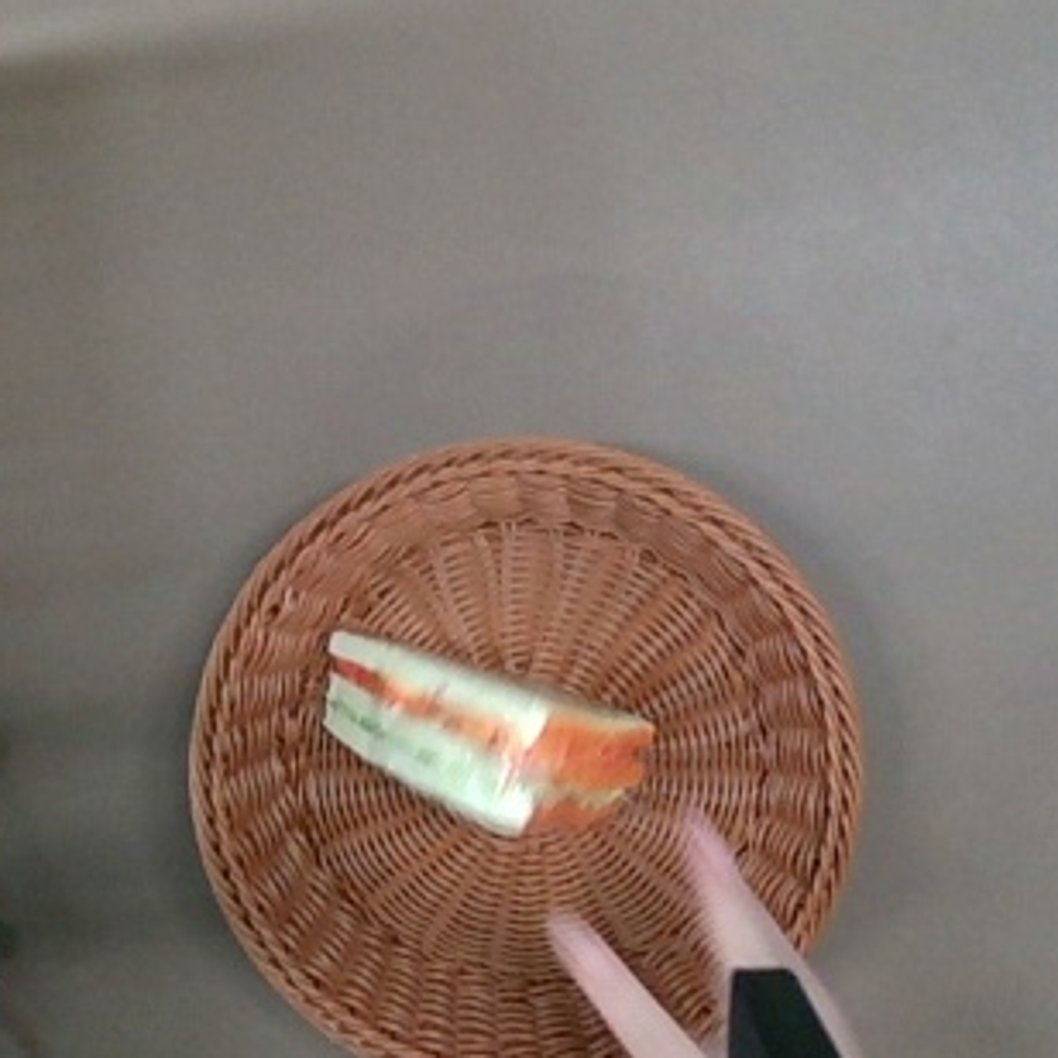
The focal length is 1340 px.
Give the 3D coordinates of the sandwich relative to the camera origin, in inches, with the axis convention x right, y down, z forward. (-0.6, 2.9, 21.5)
